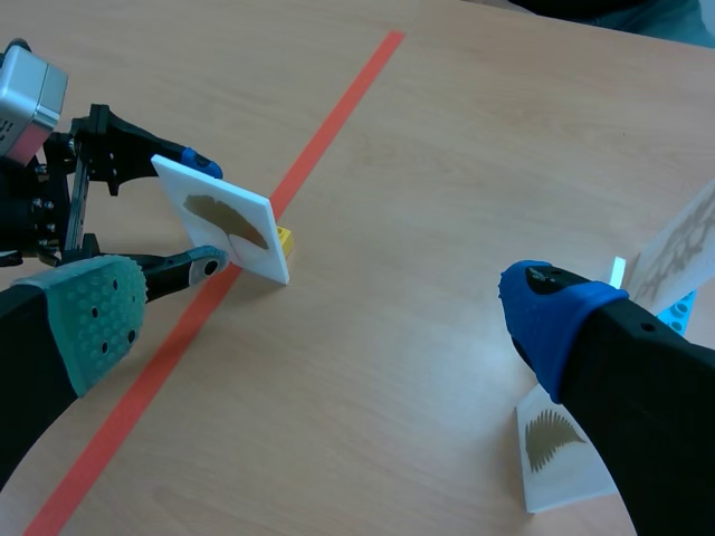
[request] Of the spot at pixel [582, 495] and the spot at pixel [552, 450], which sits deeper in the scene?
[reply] The spot at pixel [552, 450]
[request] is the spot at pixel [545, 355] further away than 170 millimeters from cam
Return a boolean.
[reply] False
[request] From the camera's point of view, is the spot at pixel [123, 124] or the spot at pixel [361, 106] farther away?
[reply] The spot at pixel [361, 106]
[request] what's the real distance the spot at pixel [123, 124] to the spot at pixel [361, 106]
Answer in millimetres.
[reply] 244 millimeters
